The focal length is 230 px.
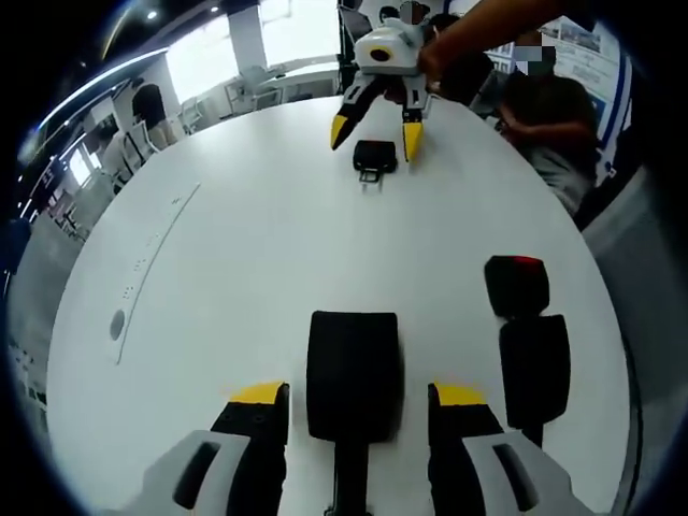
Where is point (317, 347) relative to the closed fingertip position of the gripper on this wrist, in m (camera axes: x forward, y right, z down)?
(0.003, -0.023, -0.019)

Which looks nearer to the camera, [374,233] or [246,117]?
[374,233]

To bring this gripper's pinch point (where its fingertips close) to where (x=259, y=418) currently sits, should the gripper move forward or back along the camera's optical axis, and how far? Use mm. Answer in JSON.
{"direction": "back", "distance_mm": 44}

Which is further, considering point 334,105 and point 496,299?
point 334,105

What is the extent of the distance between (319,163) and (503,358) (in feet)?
0.959

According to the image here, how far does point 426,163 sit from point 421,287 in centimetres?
18.8

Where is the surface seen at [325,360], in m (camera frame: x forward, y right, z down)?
(0.114, -0.015, 0.045)

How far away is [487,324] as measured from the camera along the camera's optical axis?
5.80 inches

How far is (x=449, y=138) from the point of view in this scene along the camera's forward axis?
317mm

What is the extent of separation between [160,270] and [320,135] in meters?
0.315

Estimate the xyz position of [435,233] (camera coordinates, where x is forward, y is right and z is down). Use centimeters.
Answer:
(19.6, 7.4, -3.8)

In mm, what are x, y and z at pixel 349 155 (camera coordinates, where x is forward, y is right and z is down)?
(281, -6, -165)

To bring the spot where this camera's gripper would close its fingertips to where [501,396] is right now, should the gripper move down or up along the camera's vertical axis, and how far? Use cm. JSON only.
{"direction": "down", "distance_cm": 2.5}

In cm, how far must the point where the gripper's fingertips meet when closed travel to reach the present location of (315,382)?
2.5

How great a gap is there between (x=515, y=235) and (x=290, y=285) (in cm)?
22.4

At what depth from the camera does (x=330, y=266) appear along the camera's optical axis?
7.17 inches

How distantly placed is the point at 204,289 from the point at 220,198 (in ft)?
0.474

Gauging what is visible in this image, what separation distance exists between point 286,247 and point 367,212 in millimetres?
84

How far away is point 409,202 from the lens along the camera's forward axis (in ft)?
0.722

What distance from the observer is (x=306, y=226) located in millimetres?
209

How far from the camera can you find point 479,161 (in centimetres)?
27.2

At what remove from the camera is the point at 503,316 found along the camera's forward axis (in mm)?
148

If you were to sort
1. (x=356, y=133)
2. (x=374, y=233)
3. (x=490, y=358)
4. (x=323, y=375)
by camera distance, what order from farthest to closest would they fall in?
(x=356, y=133)
(x=374, y=233)
(x=490, y=358)
(x=323, y=375)

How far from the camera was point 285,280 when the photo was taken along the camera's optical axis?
0.582ft

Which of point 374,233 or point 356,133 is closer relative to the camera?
point 374,233

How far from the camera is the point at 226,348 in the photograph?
147 mm

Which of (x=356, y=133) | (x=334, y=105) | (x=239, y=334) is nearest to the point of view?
(x=239, y=334)
